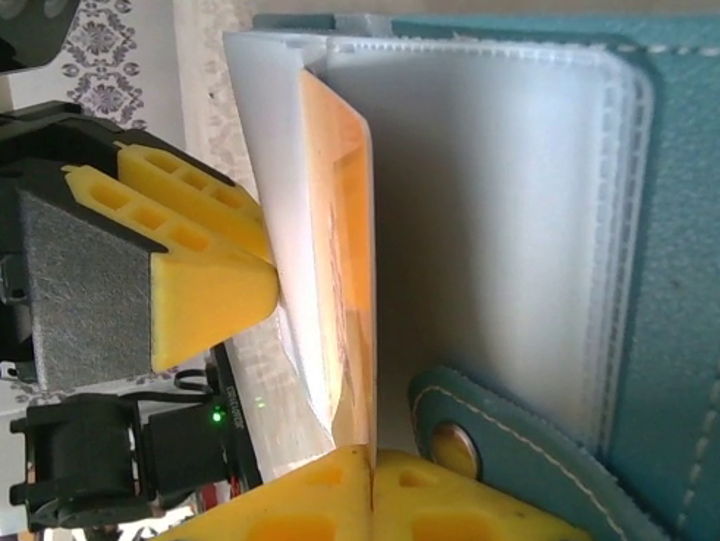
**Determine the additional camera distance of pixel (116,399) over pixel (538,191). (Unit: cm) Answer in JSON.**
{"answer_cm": 36.3}

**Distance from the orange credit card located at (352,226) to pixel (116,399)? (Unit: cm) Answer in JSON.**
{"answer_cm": 39.9}

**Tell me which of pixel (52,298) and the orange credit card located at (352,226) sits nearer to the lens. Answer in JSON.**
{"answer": "orange credit card located at (352,226)"}

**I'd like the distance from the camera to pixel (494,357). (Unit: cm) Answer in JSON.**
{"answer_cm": 8.2}

